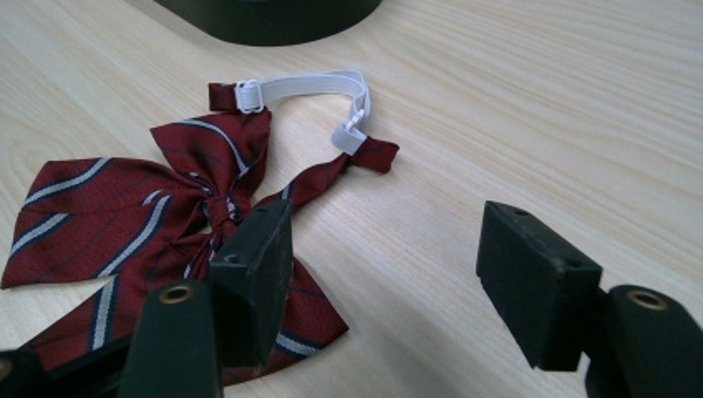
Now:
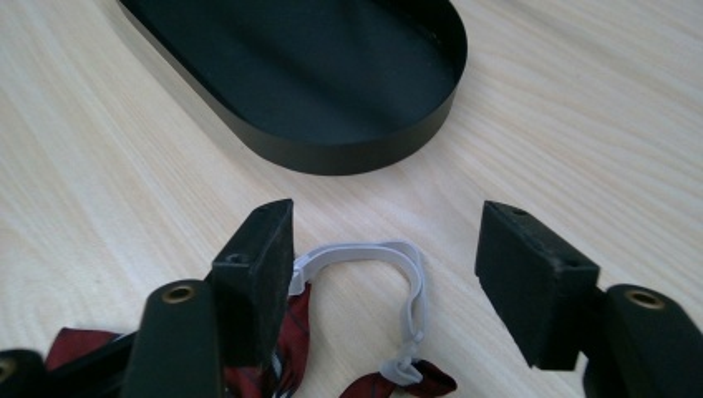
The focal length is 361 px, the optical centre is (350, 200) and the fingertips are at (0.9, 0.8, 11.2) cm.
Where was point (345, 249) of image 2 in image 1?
[298, 79]
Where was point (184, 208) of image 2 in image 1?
[156, 80]
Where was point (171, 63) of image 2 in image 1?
out of view
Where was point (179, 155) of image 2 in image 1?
[150, 47]
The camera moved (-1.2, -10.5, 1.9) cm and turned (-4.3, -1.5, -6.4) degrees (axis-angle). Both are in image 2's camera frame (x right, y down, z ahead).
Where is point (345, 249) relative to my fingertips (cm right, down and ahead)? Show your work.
In image 1: (298, 79)
Lens distortion: small
Corrected for the turn = (298, 79) rotated by (4.3, 1.5, 6.4) degrees = (322, 44)
Parallax in y = 44 - 249 = -205 px
Pixels from centre = 44 - 200 = -156 px
Depth = (focal length * move down - pixels from centre * move ahead) / parallax = (361 * (-10.5) - (-156) * 1.9) / (-205) = (-3790.5 - (-296.4)) / (-205) = -3494.1 / (-205) = 17.0 cm
Right of the camera = (x - centre x) * depth / focal length = (345 - 350) * 17.0 / 361 = -0.2 cm
Down from the camera = (y - centre y) * depth / focal length = (249 - 200) * 17.0 / 361 = 2.3 cm
From the fingertips = (right, down, depth) - fingertips = (-0.2, 2.3, 17.0) - (0.9, 0.8, 11.2) = (-1.1, 1.5, 5.8) cm
Between the fingers? no
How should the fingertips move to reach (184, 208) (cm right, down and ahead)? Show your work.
In image 1: (156, 80)
Lens distortion: small
Corrected for the turn = (156, 80) rotated by (4.3, 1.5, 6.4) degrees = (179, 30)
Parallax in y = 30 - 208 = -178 px
Pixels from centre = 30 - 200 = -170 px
Depth = (focal length * move down - pixels from centre * move ahead) / parallax = (361 * (-10.5) - (-170) * 1.9) / (-178) = (-3790.5 - (-323)) / (-178) = -3467.5 / (-178) = 19.5 cm
Right of the camera = (x - centre x) * depth / focal length = (184 - 350) * 19.5 / 361 = -9.0 cm
Down from the camera = (y - centre y) * depth / focal length = (208 - 200) * 19.5 / 361 = 0.4 cm
From the fingertips = (right, down, depth) - fingertips = (-9.0, 0.4, 19.5) - (0.9, 0.8, 11.2) = (-9.9, -0.4, 8.3) cm
Between the fingers? no
